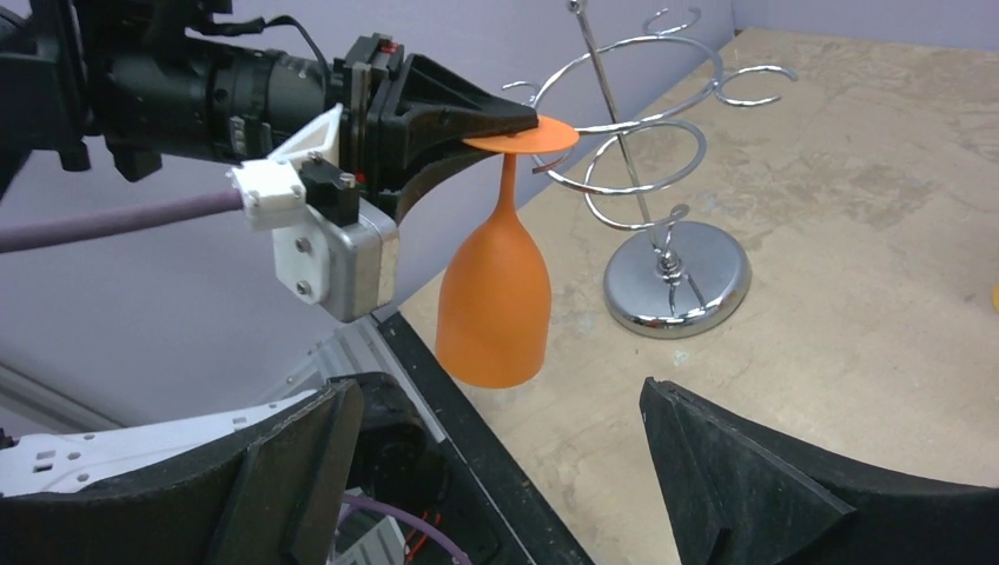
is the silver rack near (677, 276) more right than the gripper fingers yes
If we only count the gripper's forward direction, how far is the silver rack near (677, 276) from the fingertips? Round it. 28 centimeters
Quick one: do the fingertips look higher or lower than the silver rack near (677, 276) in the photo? lower
